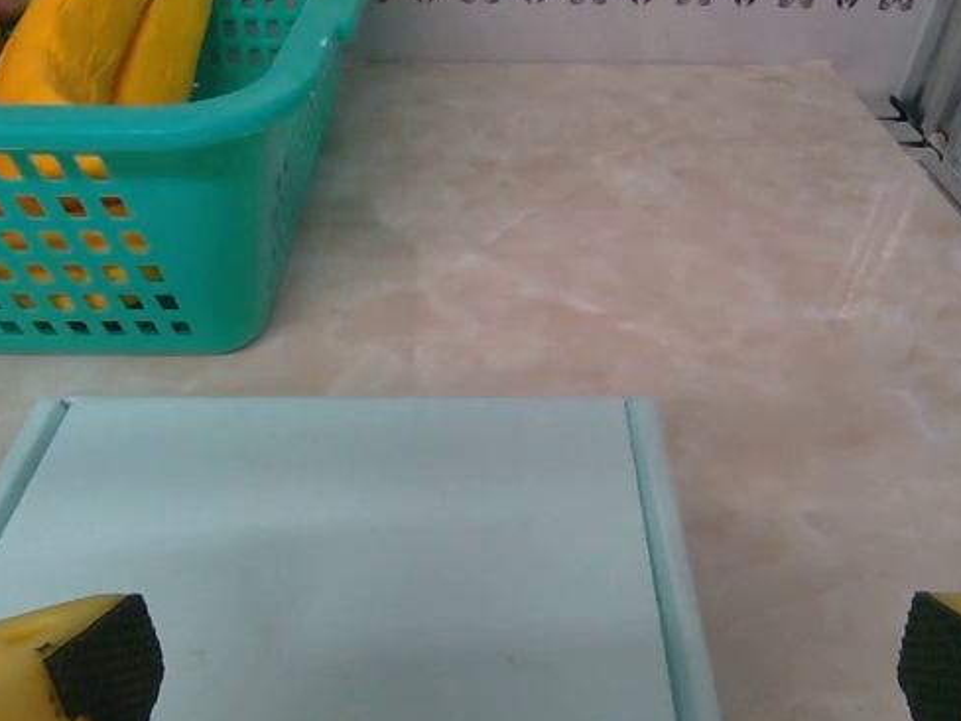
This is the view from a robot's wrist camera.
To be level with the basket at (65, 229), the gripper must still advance 0.129 m.
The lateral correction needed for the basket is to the left.
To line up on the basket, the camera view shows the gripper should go up.
